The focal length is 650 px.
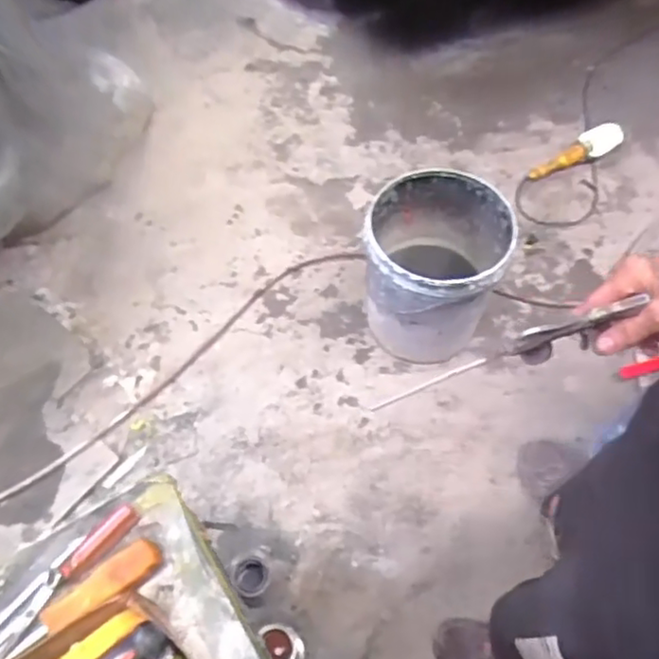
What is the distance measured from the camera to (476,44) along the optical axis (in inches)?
73.30

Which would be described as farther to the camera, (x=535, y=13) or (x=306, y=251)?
(x=535, y=13)

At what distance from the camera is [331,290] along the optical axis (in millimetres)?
1604

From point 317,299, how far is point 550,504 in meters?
0.70

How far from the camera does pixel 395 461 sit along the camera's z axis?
1.40 metres

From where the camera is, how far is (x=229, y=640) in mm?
564

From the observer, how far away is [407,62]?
6.256 ft

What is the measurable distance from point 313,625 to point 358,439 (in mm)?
384

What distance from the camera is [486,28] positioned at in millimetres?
1803

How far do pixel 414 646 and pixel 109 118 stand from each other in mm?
1438

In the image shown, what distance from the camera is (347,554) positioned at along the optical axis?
1.29 m

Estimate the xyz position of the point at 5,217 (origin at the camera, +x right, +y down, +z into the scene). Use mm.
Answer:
(-686, -237, 1370)

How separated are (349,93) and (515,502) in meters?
1.21

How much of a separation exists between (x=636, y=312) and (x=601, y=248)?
1154 mm

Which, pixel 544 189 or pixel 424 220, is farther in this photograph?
pixel 544 189

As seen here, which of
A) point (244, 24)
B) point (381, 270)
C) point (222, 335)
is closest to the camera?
point (381, 270)

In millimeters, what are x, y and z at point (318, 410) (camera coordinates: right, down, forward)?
(-24, 181, 1443)

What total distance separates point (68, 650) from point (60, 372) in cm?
107.8

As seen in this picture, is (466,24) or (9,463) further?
(466,24)

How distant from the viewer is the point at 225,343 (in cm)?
151.8

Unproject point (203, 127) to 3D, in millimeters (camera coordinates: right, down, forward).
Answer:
(-350, -560, 1794)

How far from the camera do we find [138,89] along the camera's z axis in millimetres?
1800

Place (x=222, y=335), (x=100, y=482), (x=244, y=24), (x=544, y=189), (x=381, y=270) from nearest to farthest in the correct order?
1. (x=381, y=270)
2. (x=100, y=482)
3. (x=222, y=335)
4. (x=544, y=189)
5. (x=244, y=24)
